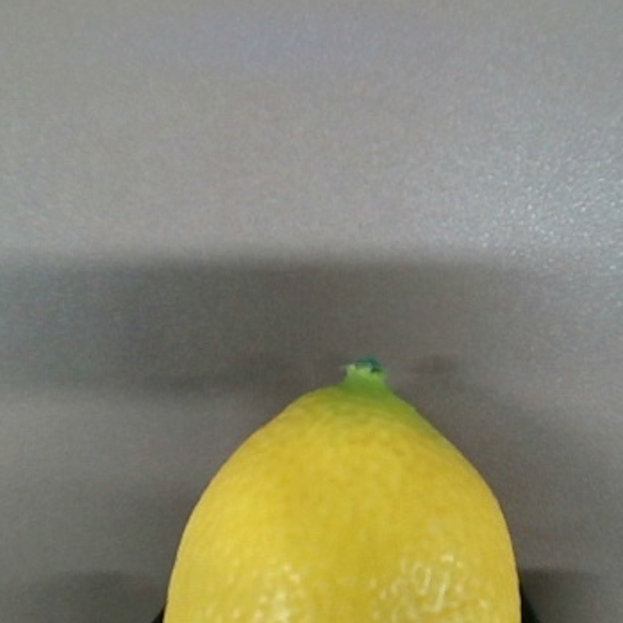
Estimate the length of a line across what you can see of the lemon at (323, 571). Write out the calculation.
Actual span ≈ 6.0 cm
Edge pixels: (174, 571), (515, 571)
Apparent span = 515 - 174 = 341 px
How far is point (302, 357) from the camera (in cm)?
15.9
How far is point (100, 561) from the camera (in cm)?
16.7
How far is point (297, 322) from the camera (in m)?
0.16
